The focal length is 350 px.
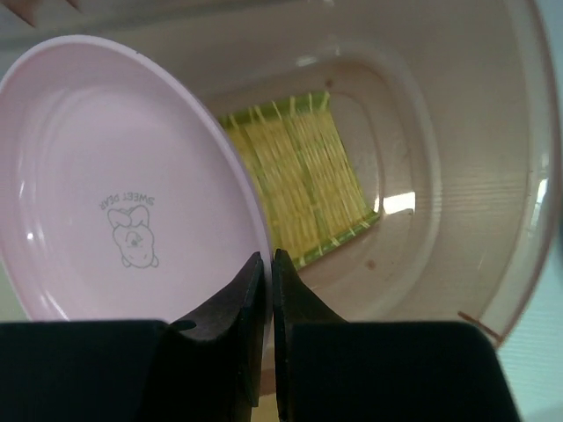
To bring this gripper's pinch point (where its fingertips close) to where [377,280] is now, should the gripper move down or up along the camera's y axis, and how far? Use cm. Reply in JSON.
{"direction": "down", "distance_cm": 4.0}

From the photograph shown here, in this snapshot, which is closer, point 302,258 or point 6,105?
point 6,105

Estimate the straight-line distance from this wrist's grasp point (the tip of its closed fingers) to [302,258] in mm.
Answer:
157

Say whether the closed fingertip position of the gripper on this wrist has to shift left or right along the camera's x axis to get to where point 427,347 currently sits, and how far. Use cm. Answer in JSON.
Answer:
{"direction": "right", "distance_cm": 1.8}

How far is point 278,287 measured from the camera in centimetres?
10.0

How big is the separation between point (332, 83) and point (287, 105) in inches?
2.46

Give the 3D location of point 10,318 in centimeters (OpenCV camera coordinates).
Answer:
(-31.7, 12.2, 40.0)

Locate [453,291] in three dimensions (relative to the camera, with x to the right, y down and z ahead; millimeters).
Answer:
(145, 66, 293)

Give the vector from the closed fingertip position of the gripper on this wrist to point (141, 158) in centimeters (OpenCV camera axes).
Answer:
(-6.7, -4.7, 2.7)

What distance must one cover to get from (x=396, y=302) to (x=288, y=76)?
0.244 metres

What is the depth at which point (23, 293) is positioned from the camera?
0.685 ft

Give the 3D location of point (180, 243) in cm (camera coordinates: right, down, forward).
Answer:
(-5.3, 1.6, 17.9)

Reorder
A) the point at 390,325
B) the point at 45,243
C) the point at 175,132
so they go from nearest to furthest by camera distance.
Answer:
the point at 390,325
the point at 175,132
the point at 45,243

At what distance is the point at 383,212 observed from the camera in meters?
0.316

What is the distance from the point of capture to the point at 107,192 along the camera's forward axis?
0.618ft

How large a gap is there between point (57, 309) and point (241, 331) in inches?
7.76

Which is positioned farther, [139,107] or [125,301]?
[125,301]

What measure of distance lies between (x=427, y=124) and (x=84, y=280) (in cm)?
30.2

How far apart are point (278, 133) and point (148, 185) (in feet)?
0.525

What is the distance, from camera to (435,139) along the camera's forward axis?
0.315m

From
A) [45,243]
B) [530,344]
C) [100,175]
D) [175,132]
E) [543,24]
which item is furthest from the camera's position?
[543,24]

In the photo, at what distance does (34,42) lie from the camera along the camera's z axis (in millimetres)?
286

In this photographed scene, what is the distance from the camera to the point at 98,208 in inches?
7.61

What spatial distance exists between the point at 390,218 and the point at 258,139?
139mm

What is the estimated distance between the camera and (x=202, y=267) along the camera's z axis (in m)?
0.176

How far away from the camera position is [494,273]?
0.943 ft

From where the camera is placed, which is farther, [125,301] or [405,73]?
[405,73]
